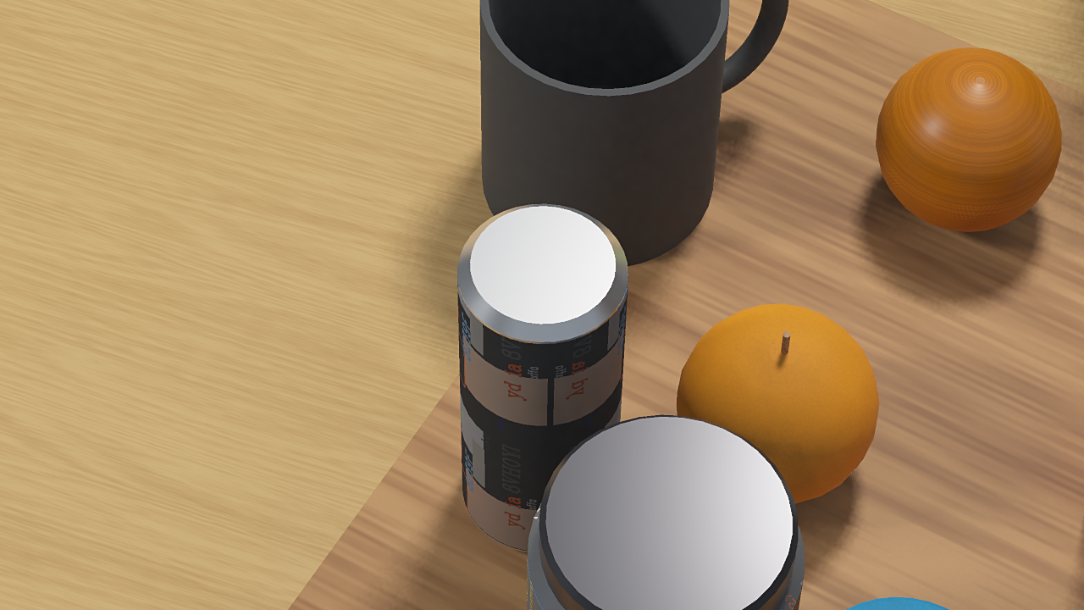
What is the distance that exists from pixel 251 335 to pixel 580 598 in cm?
24.6

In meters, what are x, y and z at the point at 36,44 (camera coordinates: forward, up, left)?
(1.139, 0.100, 0.194)

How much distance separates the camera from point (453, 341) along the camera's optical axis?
1.061 metres

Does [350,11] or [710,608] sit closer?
[710,608]

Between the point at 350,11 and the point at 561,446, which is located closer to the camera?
the point at 561,446

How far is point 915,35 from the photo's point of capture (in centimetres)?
114.5

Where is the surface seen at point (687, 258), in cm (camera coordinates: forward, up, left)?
(108.2, 1.7, -5.3)

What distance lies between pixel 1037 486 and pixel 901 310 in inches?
3.37

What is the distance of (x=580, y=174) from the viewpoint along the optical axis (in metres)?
1.035

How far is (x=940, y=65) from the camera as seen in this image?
105.5 cm

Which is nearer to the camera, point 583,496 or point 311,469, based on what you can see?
point 583,496

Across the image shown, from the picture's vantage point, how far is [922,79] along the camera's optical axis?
1055 mm

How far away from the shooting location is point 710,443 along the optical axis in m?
0.887

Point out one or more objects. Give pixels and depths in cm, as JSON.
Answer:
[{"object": "ball", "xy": [968, 139], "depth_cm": 104.0}]

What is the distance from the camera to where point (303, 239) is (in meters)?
1.086

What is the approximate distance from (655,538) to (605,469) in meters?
0.028

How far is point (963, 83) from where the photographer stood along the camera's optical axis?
1.046 metres

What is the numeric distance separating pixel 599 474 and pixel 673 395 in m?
0.171
